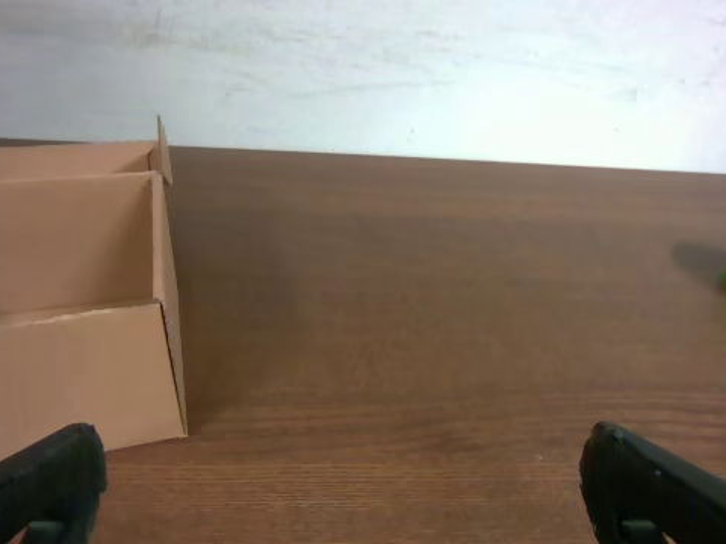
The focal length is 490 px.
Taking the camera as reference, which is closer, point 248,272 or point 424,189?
point 248,272

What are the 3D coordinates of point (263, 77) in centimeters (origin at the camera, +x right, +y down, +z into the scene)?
(-11.5, -22.5, 56.3)

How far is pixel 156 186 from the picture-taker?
0.30m

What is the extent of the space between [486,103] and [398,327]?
0.36 meters

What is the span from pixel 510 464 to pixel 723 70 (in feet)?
1.97

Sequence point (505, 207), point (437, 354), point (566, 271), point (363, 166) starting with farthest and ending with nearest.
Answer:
point (363, 166) → point (505, 207) → point (566, 271) → point (437, 354)

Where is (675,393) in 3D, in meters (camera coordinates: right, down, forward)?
(0.215, 0.084, 0.342)

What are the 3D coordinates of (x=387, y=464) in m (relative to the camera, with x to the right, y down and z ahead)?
(0.014, 0.108, 0.275)

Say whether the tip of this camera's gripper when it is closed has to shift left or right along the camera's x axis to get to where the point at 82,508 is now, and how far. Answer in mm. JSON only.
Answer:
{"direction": "left", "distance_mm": 47}

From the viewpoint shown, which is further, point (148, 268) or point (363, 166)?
point (363, 166)

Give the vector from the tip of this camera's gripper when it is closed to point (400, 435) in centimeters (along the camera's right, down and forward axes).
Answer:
(2.6, 6.4, 19.7)

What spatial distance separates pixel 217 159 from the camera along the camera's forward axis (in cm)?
57.4

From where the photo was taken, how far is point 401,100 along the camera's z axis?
0.59 metres

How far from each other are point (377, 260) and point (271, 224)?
0.11 metres

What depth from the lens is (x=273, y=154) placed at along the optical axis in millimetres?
598

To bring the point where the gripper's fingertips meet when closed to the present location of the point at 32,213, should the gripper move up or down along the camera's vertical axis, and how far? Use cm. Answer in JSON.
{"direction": "up", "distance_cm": 7.1}

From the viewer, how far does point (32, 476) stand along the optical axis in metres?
0.07

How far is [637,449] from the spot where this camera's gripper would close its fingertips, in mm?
51

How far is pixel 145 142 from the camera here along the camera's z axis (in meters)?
0.44

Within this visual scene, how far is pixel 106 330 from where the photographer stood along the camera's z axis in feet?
0.69

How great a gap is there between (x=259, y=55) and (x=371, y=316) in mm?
350

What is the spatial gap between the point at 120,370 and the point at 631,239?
1.612ft

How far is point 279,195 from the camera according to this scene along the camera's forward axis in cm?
51.7

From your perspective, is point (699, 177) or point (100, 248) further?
point (699, 177)

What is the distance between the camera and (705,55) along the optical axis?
597 mm

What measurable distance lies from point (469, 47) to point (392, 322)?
1.205 ft

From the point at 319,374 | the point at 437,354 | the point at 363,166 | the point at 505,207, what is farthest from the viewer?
the point at 363,166
